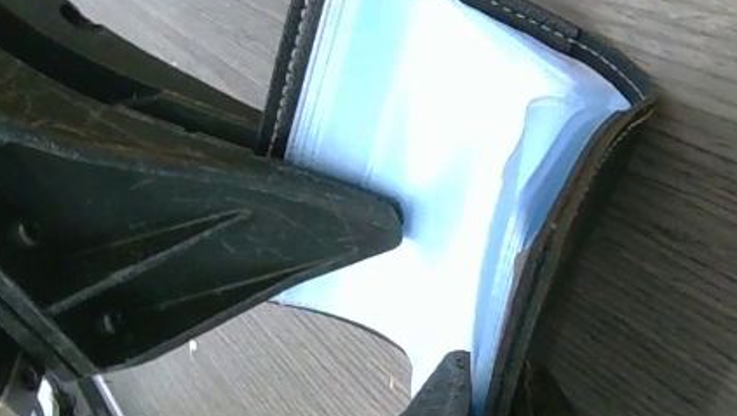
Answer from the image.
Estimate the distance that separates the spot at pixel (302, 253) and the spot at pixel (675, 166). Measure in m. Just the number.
0.088
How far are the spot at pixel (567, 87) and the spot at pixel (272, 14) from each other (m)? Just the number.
0.166
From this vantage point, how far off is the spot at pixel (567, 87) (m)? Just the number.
0.141
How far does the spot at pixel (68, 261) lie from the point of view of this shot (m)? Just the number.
0.176
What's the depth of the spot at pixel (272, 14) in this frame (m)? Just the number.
0.286
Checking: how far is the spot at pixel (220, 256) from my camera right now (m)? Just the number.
0.183
